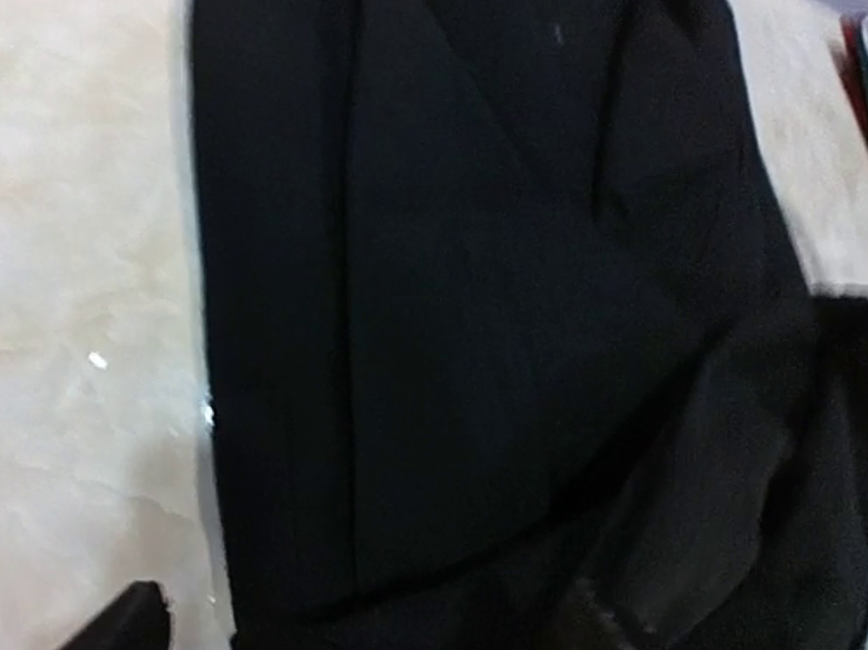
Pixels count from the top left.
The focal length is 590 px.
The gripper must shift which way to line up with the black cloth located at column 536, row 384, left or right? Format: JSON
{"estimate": "right"}
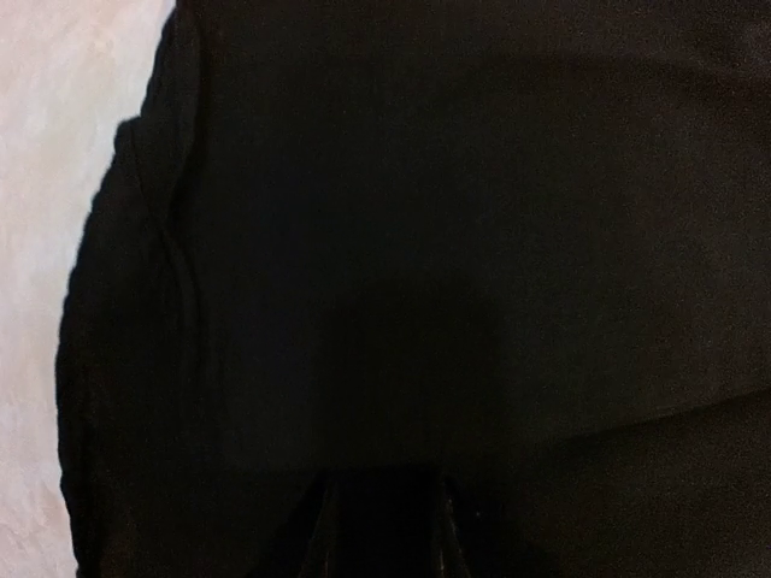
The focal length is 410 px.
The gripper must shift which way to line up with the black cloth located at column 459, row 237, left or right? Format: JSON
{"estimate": "right"}
